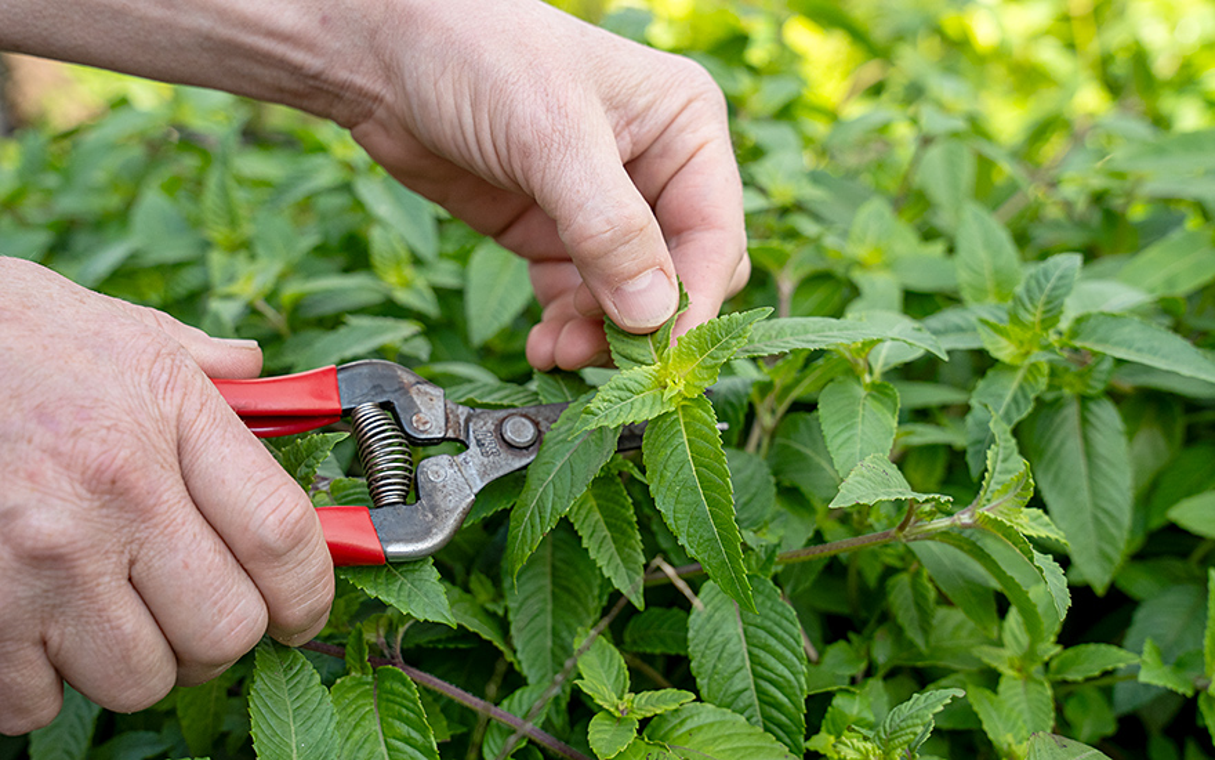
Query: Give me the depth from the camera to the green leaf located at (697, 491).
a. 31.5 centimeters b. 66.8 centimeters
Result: a
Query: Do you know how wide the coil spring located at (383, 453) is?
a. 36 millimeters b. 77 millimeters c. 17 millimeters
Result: c
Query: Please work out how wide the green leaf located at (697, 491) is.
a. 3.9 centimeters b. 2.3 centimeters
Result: b
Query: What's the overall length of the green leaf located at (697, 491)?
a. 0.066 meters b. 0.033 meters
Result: a
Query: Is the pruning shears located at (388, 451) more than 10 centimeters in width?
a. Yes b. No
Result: b
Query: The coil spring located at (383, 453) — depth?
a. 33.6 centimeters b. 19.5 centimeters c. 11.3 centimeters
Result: a
